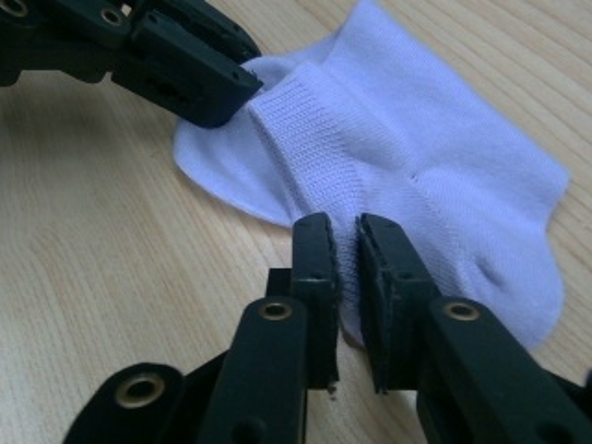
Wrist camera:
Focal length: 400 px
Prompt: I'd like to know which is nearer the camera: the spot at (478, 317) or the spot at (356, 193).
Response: the spot at (478, 317)

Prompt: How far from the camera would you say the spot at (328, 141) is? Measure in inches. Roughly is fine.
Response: 4 inches

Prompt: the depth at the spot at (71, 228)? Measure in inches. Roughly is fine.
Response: 5 inches

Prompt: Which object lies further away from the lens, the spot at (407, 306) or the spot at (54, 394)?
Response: the spot at (54, 394)

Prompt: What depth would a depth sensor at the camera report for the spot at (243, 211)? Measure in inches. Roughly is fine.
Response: 5 inches

